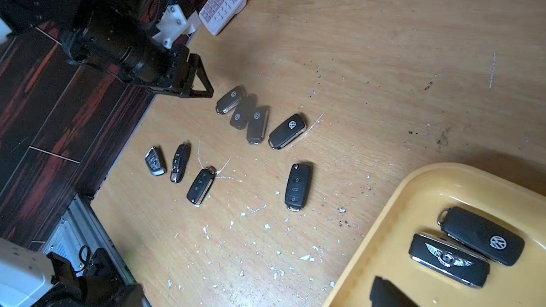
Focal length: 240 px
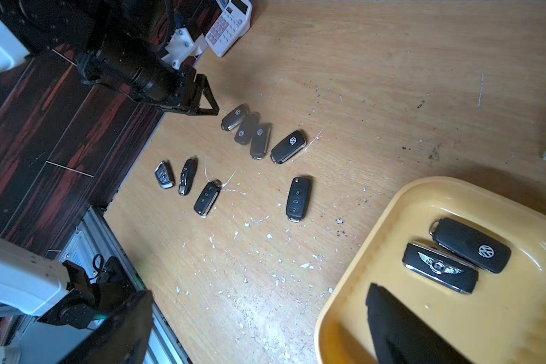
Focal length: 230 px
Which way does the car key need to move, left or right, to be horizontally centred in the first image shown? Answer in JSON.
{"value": "left"}
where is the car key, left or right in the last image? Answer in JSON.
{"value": "right"}
